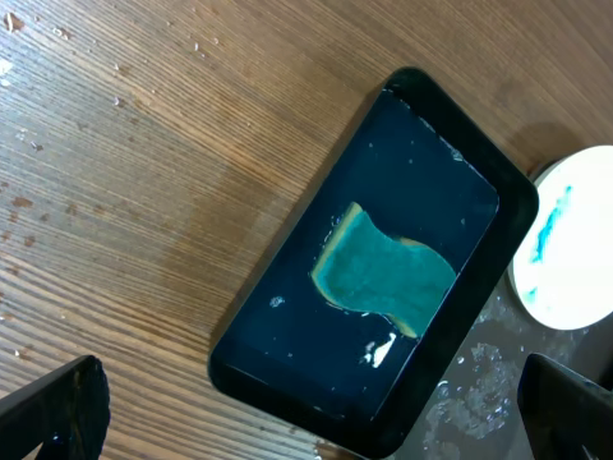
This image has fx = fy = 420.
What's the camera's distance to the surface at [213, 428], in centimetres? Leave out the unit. 32.2
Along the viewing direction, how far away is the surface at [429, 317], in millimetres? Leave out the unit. 353
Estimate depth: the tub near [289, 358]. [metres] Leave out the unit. 0.334
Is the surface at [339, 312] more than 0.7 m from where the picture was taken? no
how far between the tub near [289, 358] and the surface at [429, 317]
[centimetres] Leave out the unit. 12.4
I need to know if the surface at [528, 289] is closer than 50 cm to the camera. yes
